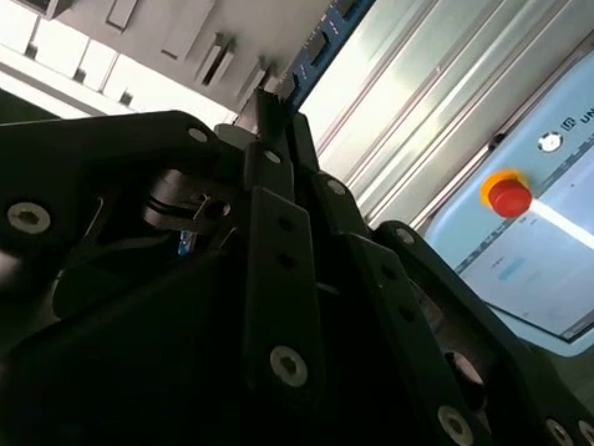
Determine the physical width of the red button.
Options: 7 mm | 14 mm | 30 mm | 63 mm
30 mm

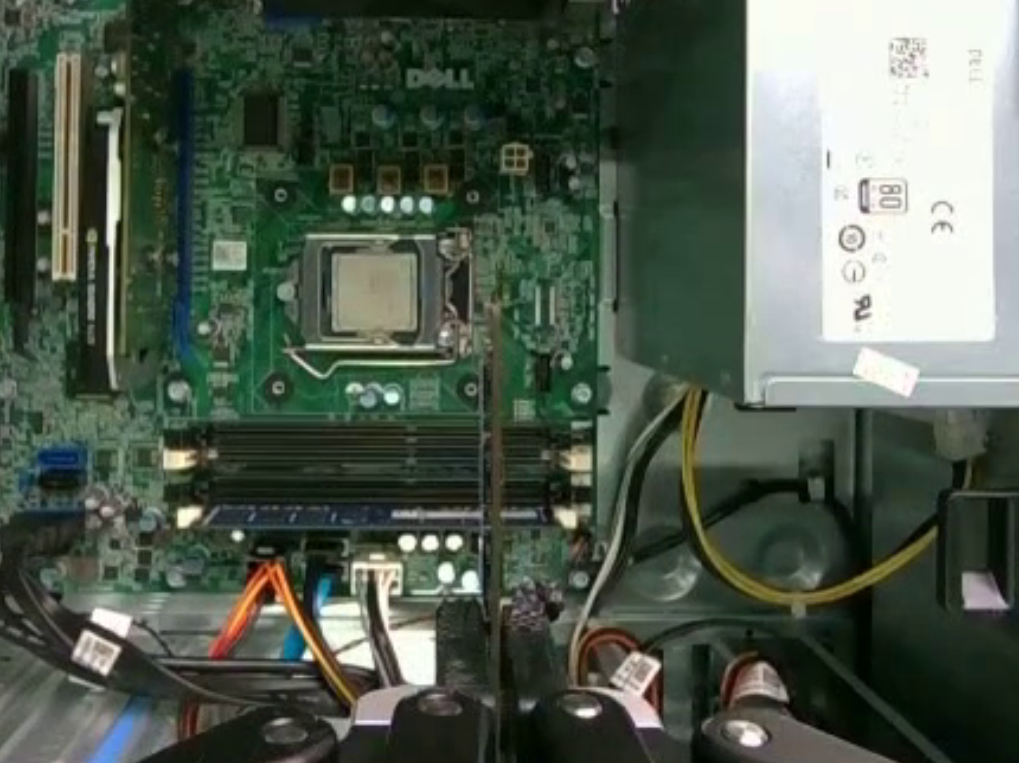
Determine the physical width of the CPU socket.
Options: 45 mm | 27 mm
45 mm

